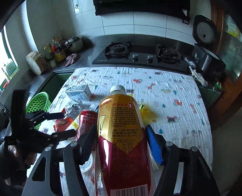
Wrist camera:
Let me know the depth of the yellow-and-red drink bottle at 121,133. No need to be exact. -> 0.09 m.
What's the depth to point 94,78? No need to be exact. -> 0.48 m.
Next: the gas hob at 140,55 or point 58,84, which is closer to the camera? -> The gas hob at 140,55.
Roughly how far is the gas hob at 140,55 from the yellow-and-red drink bottle at 121,133 in the actual scene? No need to be exact. -> 0.69 m.
